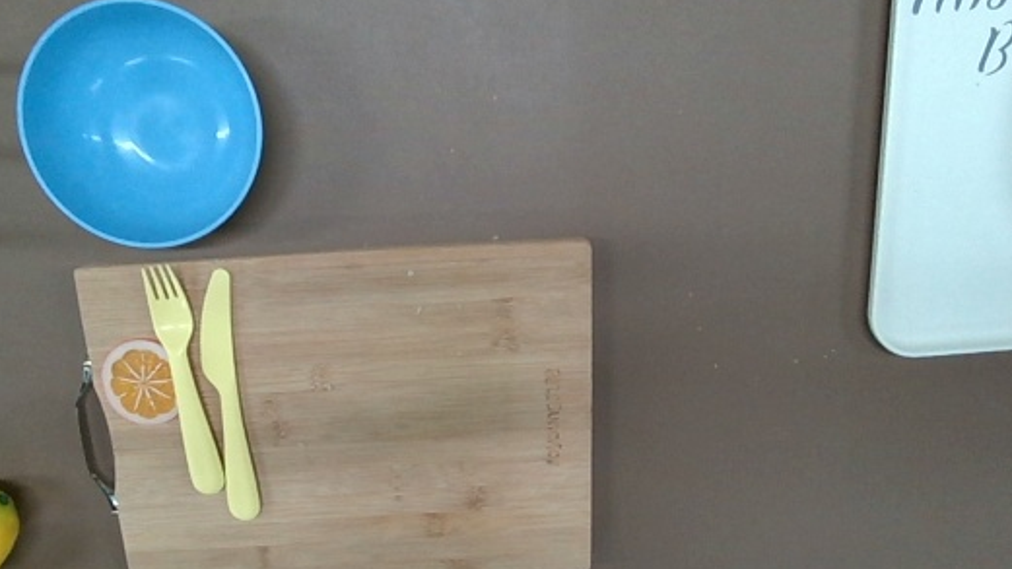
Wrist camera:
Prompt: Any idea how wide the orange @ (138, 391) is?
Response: approximately 1.8 inches

